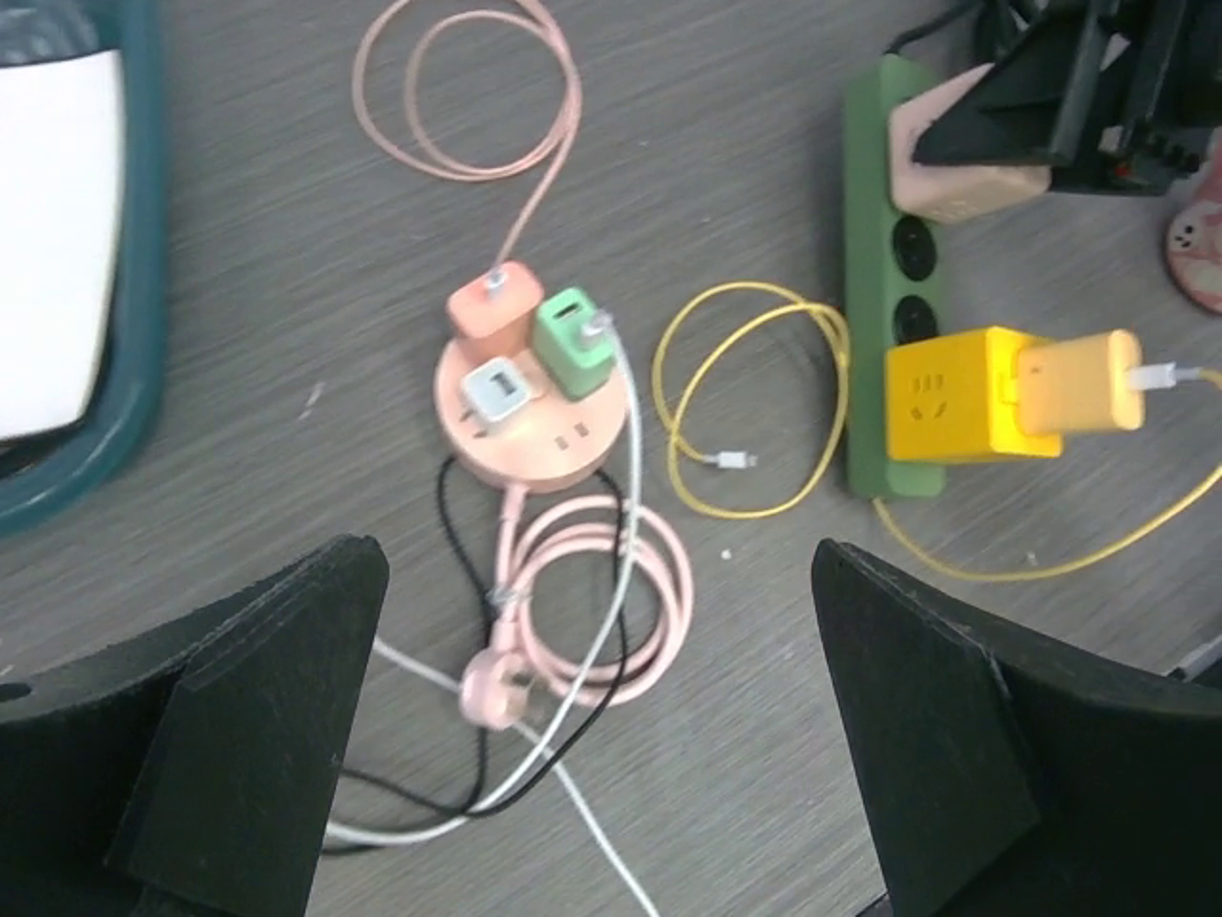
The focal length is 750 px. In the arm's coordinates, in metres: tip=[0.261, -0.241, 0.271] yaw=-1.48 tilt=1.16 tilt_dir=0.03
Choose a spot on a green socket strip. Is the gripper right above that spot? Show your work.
Green socket strip: pixel (892, 277)
Spot straight below the gripper: (537, 632)
Gap right in the image ≈ 0.186 m
Gap up in the image ≈ 0.184 m
Image right, in the arm's axes = (cos(yaw), sin(yaw)) = (cos(-1.48), sin(-1.48)) = (0.091, -0.996)
Image up, in the arm's axes = (-sin(yaw), cos(yaw)) = (0.996, 0.091)
Move = gap right × image right + gap up × image up = 0.186 × (0.091, -0.996) + 0.184 × (0.996, 0.091) = (0.200, -0.169) m
Goal = tip + move = (0.261, -0.241) + (0.200, -0.169) = (0.461, -0.410) m
Distance to move = √(0.200² + (-0.169)²) = 0.262 m
Lined up (within 0.02 m)? 0.262 ≥ 0.02, so no
